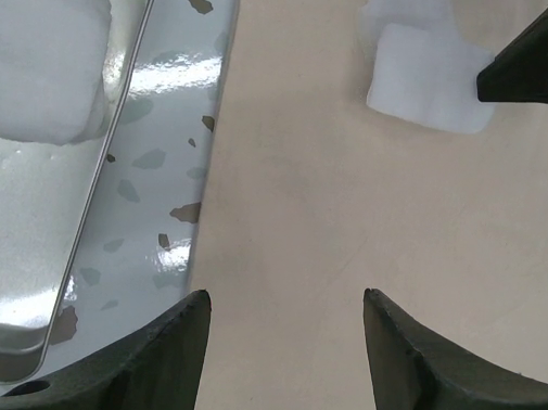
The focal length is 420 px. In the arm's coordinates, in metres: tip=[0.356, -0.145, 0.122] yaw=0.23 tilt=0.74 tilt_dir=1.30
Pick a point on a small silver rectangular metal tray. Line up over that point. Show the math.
Small silver rectangular metal tray: pixel (33, 243)
Going straight down, the gripper lands at: (220, 231)
Gap right in the image: about -0.093 m
Gap up in the image: about 0.002 m
Image right, in the arm's axes = (cos(yaw), sin(yaw)) = (cos(0.23), sin(0.23)) = (0.974, 0.228)
Image up, in the arm's axes = (-sin(yaw), cos(yaw)) = (-0.228, 0.974)
Move = gap right * image right + gap up * image up = -0.093 * (0.974, 0.228) + 0.002 * (-0.228, 0.974) = (-0.091, -0.019) m
New position = tip + move = (0.356, -0.145) + (-0.091, -0.019) = (0.265, -0.164) m
Distance to move = sqrt((-0.091)^2 + (-0.019)^2) = 0.093 m
Lined up before the move (within 0.02 m)? 0.093 >= 0.02, so no
